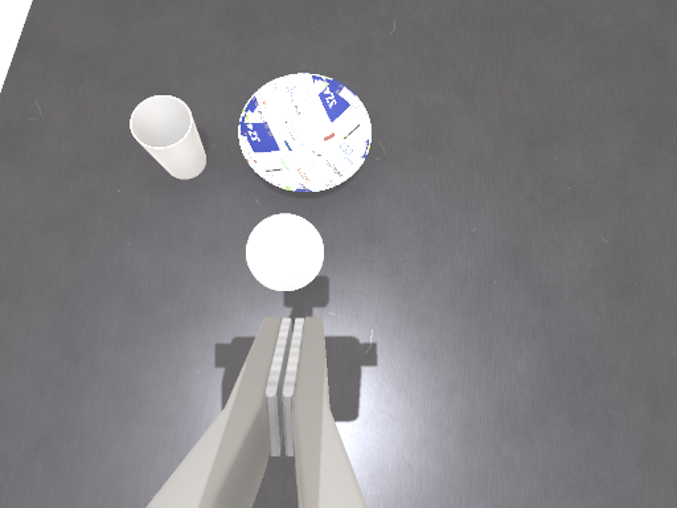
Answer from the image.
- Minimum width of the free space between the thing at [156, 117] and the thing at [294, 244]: 88 millimeters
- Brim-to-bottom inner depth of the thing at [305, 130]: 30 millimeters
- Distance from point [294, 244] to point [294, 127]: 154 millimeters
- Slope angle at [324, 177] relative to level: 38°
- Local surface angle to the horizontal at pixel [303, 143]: 0°
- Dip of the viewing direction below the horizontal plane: 75°
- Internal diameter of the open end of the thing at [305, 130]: 122 millimeters
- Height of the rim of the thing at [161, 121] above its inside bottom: 65 millimeters
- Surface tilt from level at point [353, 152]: 41°
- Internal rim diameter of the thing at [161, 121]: 48 millimeters
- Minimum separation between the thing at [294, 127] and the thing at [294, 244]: 24 millimeters
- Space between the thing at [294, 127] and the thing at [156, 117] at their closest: 35 millimeters
